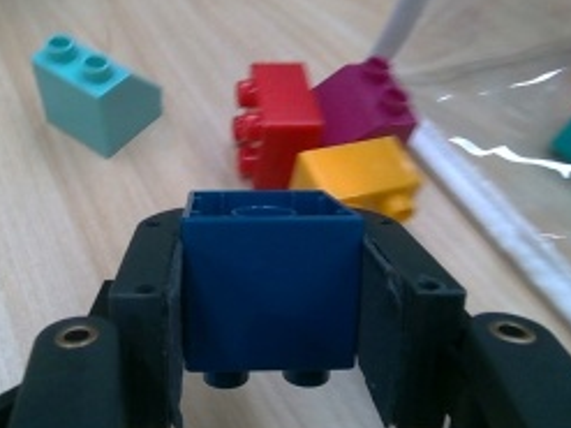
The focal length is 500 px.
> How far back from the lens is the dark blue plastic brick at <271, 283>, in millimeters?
85 millimeters.
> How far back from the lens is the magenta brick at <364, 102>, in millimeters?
168 millimeters.
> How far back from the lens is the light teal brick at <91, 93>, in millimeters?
160 millimeters.
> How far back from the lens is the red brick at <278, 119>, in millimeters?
155 millimeters.
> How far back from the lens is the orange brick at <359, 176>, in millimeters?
143 millimeters.
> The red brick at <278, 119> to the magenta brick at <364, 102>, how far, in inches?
1.3 inches.
